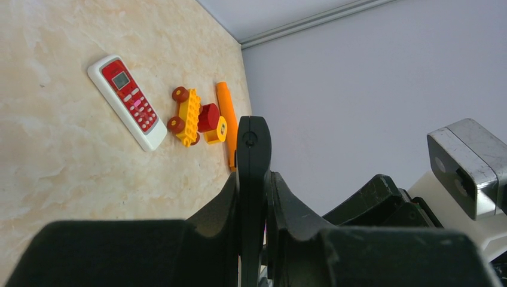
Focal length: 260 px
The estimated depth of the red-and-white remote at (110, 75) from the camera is 32 centimetres.
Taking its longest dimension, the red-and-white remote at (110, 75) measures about 13 centimetres.
